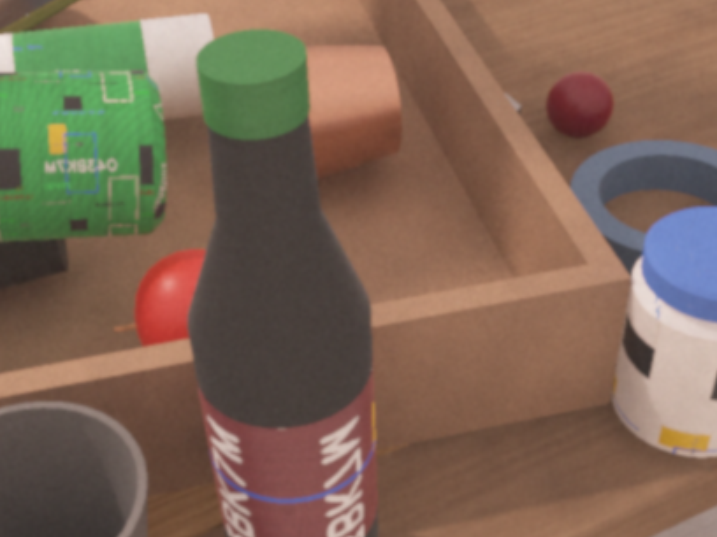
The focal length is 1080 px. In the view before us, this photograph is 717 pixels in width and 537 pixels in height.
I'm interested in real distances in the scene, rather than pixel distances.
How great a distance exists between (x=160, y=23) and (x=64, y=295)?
17.9cm

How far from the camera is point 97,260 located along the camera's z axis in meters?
0.585

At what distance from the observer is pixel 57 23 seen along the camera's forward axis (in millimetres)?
804

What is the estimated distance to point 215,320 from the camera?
32.8 centimetres

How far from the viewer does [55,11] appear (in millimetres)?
667

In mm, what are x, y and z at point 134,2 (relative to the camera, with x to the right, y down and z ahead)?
(-172, -204, 825)

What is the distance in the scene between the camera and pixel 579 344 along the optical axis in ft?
1.535

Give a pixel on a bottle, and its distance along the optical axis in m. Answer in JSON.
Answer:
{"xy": [282, 346], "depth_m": 0.323}

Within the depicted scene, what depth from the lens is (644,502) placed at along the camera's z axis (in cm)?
45.7

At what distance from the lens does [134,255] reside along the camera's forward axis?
587mm

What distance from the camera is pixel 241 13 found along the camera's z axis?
0.804 metres

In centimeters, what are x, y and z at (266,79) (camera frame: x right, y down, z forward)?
(-2.4, -4.9, 28.0)

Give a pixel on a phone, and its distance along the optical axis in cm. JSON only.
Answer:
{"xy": [28, 6], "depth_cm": 68.9}

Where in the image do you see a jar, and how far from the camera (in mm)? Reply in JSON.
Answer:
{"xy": [9, 155], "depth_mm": 458}

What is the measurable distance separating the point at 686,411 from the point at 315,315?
201 millimetres
